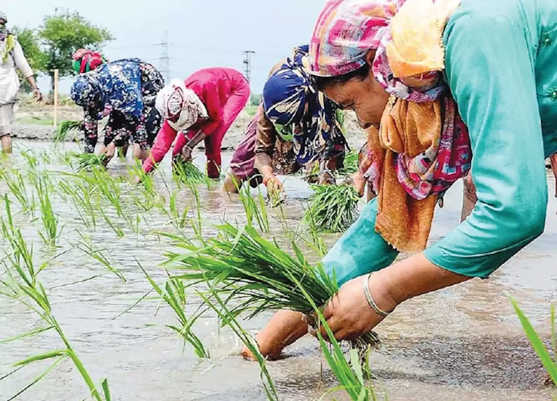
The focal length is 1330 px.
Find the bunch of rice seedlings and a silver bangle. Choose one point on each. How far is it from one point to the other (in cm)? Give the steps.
Bunch of rice seedlings: pixel (254, 273), depth ~ 208.0 cm
Silver bangle: pixel (371, 299), depth ~ 201.6 cm
Offset in the image plane ~ 18.1 cm
Depth offset = 208.0 - 201.6 = 6.4 cm
Total distance = sqrt(offset in the image plane**2 + depth offset**2) = sqrt(18.1**2 + 6.4**2) = 19.2 cm
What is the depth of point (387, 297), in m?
2.007
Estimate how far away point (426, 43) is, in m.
1.958
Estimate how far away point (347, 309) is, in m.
2.042
